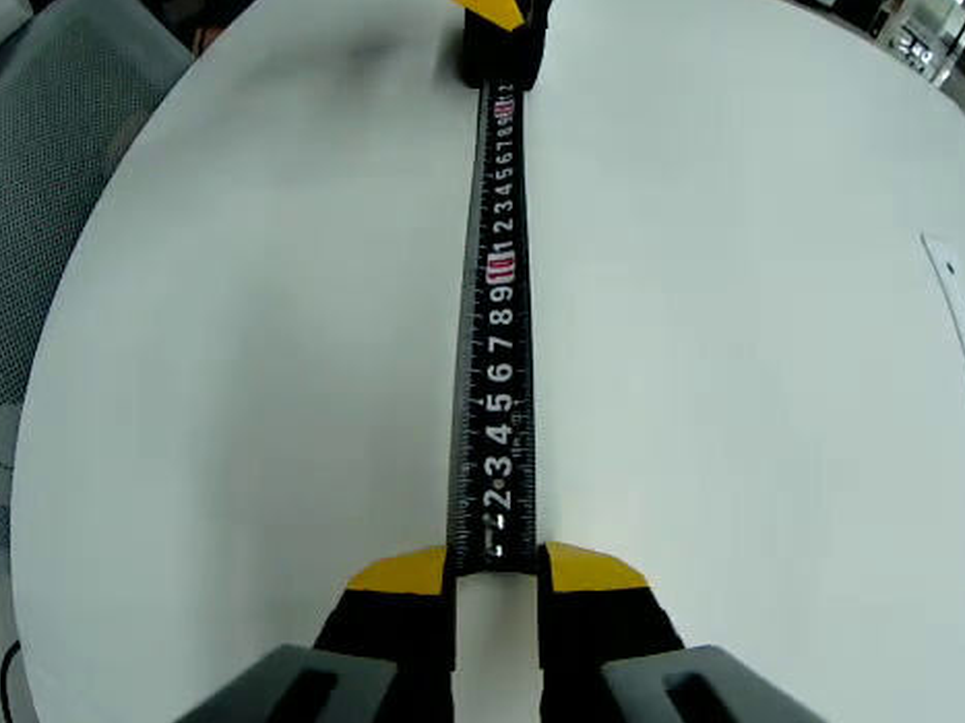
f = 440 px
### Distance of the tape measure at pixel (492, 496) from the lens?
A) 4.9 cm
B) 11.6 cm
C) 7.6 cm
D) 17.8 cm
B

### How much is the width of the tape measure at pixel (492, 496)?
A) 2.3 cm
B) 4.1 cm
A

